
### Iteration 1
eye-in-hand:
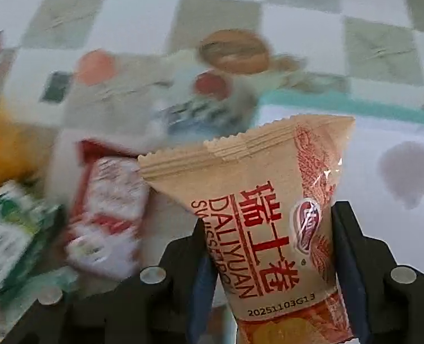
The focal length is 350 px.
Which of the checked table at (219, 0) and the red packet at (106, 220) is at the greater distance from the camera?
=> the checked table

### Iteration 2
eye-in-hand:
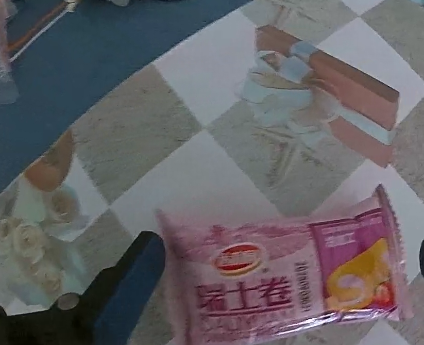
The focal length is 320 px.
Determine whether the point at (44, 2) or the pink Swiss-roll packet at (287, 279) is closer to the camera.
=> the pink Swiss-roll packet at (287, 279)

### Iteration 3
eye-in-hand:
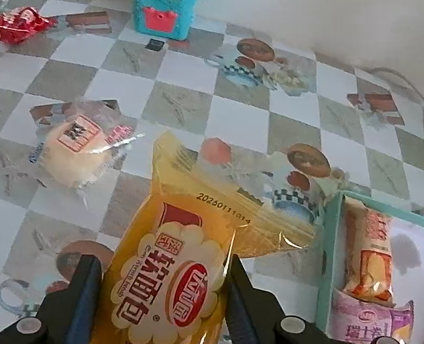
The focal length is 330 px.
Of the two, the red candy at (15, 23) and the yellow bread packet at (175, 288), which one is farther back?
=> the red candy

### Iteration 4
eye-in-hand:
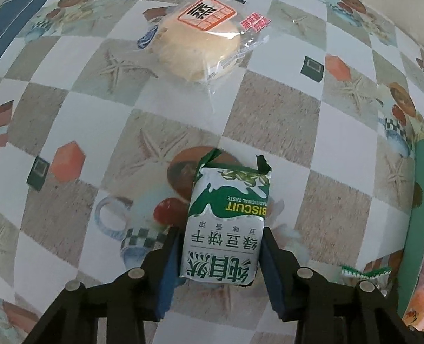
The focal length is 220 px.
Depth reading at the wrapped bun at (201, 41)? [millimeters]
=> around 103 millimetres
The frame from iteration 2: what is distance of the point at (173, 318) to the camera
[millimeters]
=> around 139 millimetres
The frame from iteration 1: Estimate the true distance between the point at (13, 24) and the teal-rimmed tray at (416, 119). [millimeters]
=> around 335 millimetres
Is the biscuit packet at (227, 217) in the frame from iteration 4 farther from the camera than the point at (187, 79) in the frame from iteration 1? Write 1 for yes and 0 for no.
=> 0
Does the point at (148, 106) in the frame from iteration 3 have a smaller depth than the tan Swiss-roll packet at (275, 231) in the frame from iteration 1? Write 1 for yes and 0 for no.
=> 0
